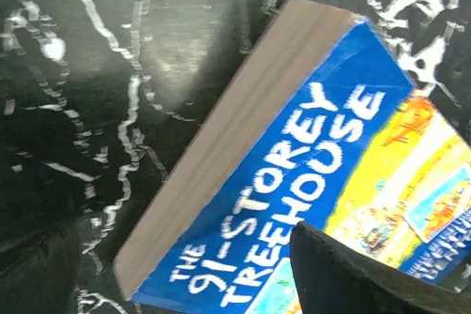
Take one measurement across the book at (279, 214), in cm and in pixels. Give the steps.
True size: about 13.2 cm
Opposite edges: (172, 309), (418, 93)
Size in pixels = sqrt((418 - 172)^2 + (309 - 93)^2) = 327 px
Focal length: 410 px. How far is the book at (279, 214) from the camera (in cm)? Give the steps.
Distance = focal length * true size / size in pixels = 410 * 13.2 / 327 = 16.6 cm
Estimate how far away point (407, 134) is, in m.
0.17
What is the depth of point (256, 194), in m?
0.15
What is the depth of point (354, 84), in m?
0.14
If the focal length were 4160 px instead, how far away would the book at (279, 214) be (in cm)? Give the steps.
Distance = focal length * true size / size in pixels = 4160 * 13.2 / 327 = 167.9 cm
